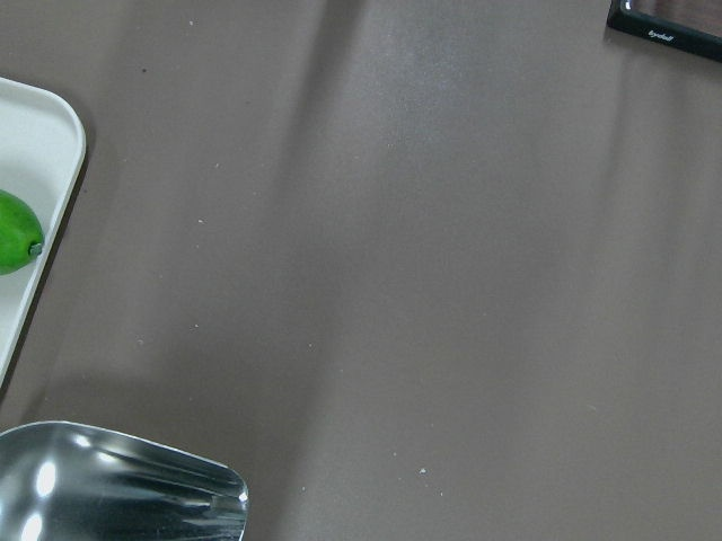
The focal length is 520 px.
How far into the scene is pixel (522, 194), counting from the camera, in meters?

Approx. 0.333m

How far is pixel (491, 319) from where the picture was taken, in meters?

Approx. 0.324m

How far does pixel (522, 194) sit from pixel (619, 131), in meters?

Approx. 0.078m

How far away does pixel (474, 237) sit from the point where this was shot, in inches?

Approx. 12.9in

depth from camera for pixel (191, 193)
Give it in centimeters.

Approx. 32.7cm

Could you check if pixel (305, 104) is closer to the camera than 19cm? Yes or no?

No

